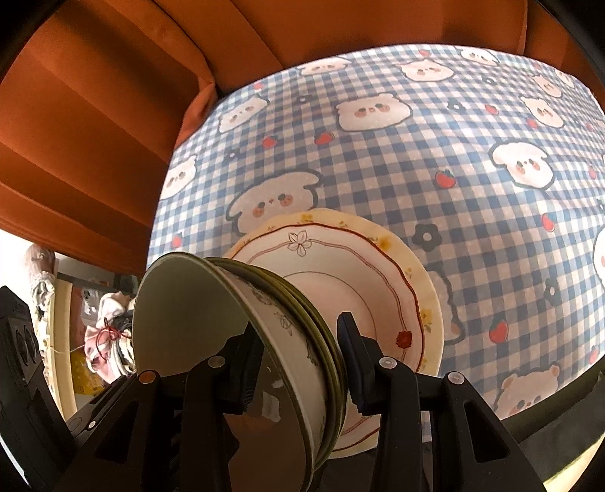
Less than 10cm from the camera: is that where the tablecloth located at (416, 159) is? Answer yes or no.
no
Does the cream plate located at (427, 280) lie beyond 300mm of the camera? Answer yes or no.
no
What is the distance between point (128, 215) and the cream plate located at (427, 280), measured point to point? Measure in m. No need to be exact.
Approximately 0.81m.
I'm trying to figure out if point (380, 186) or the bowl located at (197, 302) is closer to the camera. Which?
That would be the bowl located at (197, 302).
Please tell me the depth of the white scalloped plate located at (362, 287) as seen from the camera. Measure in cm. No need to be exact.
16cm.
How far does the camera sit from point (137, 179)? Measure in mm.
485mm from the camera.
